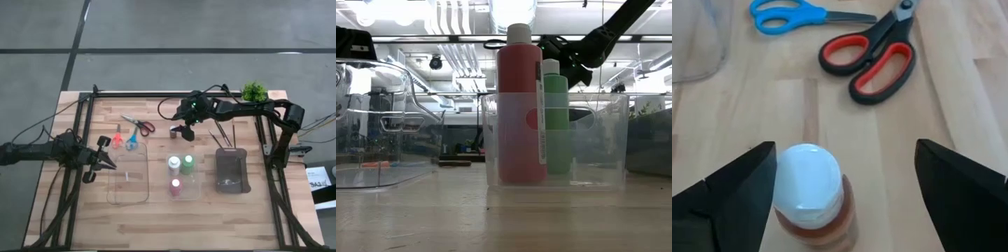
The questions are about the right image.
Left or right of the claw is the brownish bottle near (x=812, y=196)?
left
